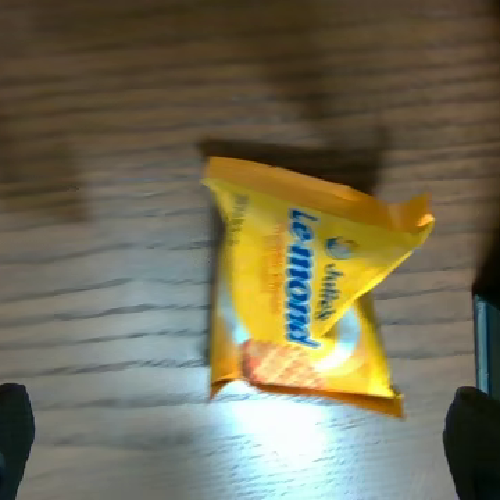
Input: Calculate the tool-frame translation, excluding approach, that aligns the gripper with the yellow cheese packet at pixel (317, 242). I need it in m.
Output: right: 0.023m, up: 0.021m
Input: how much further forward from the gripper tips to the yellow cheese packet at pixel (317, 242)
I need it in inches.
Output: 1.6in
